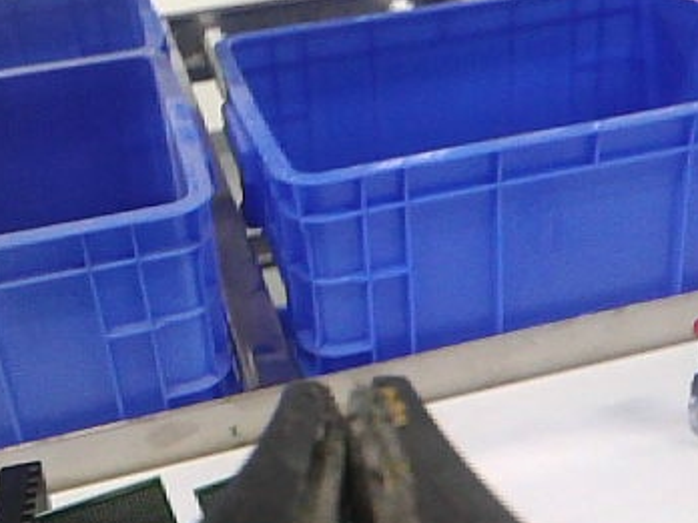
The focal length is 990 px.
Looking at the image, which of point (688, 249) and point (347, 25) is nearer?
point (688, 249)

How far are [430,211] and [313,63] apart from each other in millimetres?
272

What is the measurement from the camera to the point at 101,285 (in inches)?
23.22

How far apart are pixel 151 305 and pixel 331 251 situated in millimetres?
117

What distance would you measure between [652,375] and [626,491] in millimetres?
132

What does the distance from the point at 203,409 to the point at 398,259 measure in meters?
0.16

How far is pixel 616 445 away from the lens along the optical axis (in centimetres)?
61.5

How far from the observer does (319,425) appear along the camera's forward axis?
0.328ft

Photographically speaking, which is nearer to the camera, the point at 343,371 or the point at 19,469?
the point at 19,469

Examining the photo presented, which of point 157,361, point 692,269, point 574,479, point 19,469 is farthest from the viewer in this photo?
point 692,269

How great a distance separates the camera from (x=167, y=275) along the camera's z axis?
598 millimetres

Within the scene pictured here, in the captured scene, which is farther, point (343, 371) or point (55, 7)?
point (55, 7)

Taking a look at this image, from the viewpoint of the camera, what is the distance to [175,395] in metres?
0.64

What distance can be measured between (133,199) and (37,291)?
0.30m

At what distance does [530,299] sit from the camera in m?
0.69

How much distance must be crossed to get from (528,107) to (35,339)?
524 mm

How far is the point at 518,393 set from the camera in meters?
0.68

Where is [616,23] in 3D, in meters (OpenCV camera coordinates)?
(0.248, -0.221, 0.912)

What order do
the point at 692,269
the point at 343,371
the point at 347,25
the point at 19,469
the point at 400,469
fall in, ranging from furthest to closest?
the point at 347,25 > the point at 692,269 > the point at 343,371 > the point at 19,469 > the point at 400,469

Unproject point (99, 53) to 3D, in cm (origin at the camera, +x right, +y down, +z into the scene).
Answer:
(-27.0, -22.5, 106.0)

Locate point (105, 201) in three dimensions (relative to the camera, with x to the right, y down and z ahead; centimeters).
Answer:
(-21.4, -5.3, 86.6)

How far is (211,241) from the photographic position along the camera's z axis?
622 millimetres

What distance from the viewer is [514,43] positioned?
894 millimetres
